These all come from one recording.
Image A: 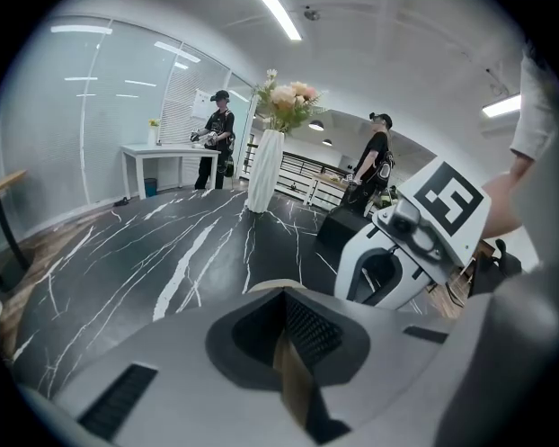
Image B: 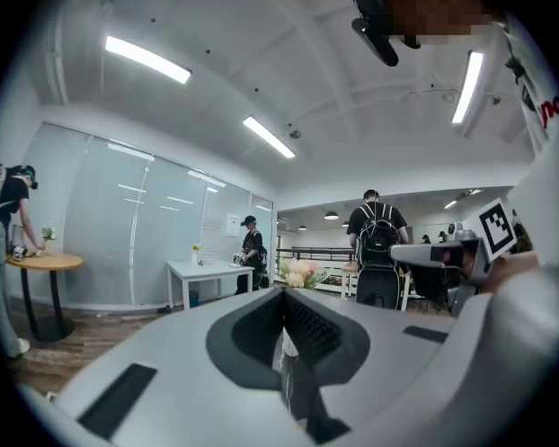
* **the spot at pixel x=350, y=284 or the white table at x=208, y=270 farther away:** spot at pixel x=350, y=284
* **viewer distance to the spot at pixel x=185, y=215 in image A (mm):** 263
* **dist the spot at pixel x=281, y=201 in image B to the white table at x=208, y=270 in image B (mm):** 2965
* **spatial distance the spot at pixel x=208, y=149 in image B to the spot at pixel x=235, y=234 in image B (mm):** 1901
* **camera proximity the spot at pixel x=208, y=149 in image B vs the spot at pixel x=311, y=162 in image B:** spot at pixel x=208, y=149 in image B
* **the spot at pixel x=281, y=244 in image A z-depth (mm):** 273
